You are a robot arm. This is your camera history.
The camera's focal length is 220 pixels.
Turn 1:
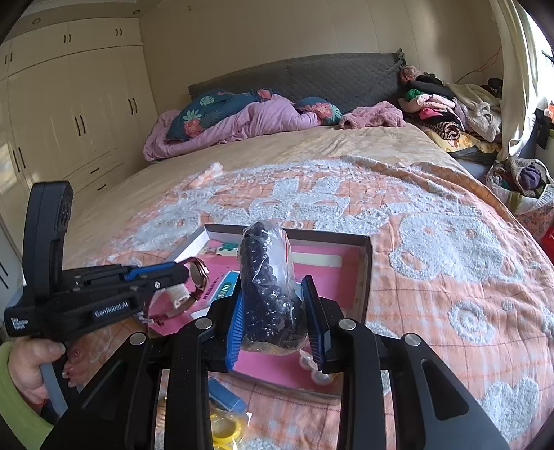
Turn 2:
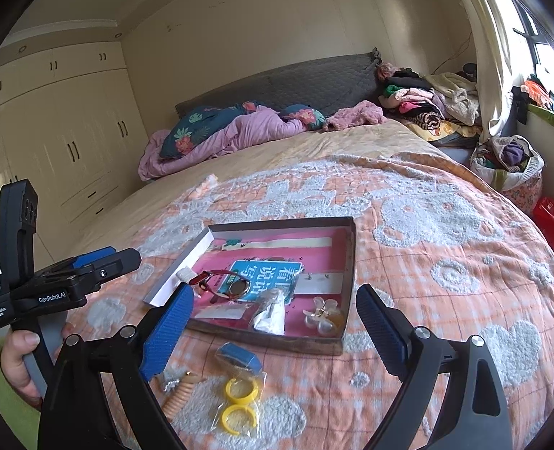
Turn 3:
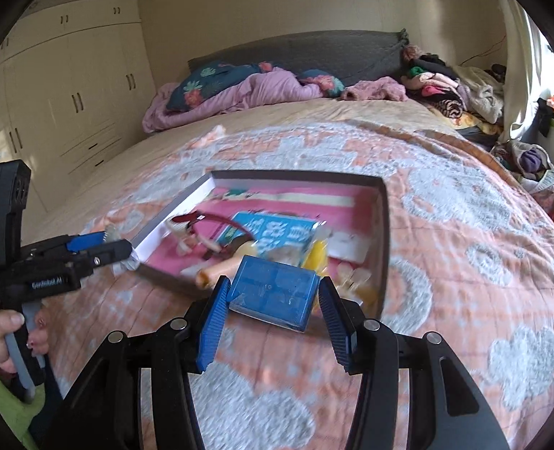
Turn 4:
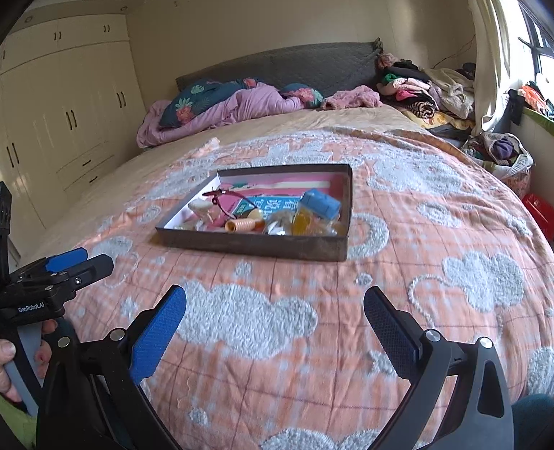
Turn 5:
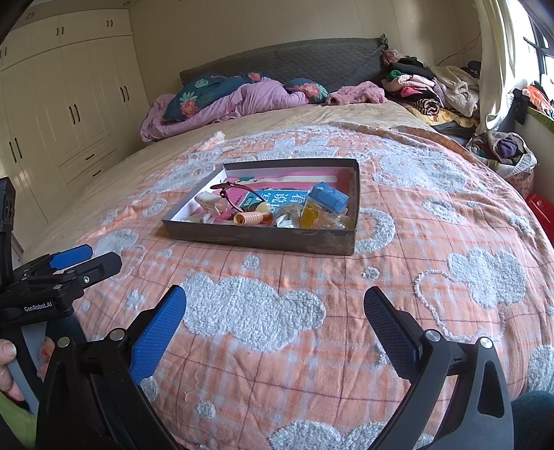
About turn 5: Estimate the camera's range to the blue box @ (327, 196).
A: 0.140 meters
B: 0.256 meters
B
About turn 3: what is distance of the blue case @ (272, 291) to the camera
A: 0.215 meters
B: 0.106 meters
B
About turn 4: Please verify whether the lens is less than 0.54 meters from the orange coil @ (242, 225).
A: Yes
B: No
A
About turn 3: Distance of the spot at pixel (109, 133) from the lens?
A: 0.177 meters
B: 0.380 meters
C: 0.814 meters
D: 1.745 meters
D
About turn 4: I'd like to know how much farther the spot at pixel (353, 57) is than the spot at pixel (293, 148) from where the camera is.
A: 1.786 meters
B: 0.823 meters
B
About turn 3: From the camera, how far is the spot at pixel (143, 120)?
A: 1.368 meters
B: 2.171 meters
A
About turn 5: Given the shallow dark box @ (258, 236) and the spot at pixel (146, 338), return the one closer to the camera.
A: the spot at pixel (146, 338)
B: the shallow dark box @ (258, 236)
A
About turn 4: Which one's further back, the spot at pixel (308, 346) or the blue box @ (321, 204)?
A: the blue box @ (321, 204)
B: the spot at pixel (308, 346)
A
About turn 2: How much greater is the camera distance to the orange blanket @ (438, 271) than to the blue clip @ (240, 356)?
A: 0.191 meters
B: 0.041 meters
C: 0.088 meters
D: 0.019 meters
B
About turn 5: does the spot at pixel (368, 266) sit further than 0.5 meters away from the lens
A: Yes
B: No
B
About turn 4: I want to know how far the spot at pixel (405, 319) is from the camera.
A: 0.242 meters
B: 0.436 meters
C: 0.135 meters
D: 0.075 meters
D
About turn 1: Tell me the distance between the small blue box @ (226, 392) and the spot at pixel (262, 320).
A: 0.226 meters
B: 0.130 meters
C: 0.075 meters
B
